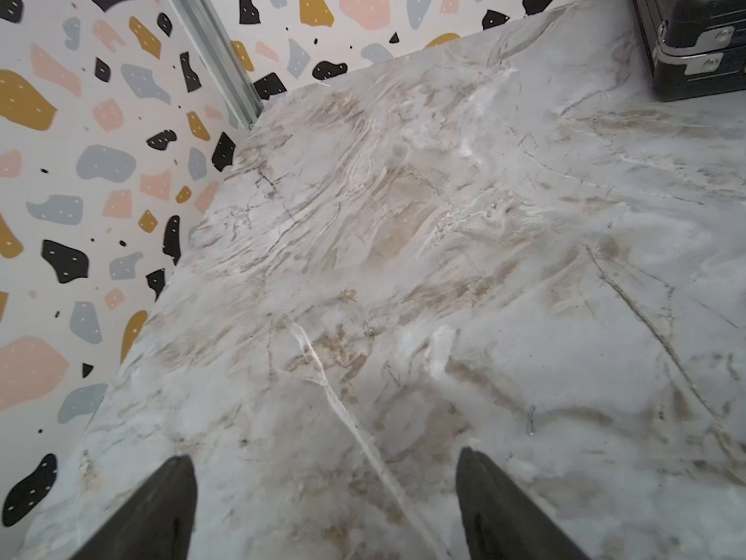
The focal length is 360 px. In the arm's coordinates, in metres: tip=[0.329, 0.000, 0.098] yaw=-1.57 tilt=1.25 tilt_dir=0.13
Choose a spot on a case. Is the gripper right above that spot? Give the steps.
Case: at (739, 0)
Going straight down, the gripper lands at: (400, 531)
Offset right in the picture ≈ 0.218 m
Offset up in the picture ≈ 0.191 m
Picture right, in the arm's axes = (cos(yaw), sin(yaw)) = (cos(-1.57), sin(-1.57)) = (0.001, -1.000)
Picture up, in the arm's axes = (-sin(yaw), cos(yaw)) = (1.000, 0.001)
Move = offset right * picture right + offset up * picture up = 0.218 * (0.001, -1.000) + 0.191 * (1.000, 0.001) = (0.191, -0.218) m
Goal = tip + move = (0.329, 0.000) + (0.191, -0.218) = (0.520, -0.218) m
Distance to move = sqrt(0.191^2 + (-0.218)^2) = 0.290 m
Lined up (within 0.02 m)? 0.290 >= 0.02, so no
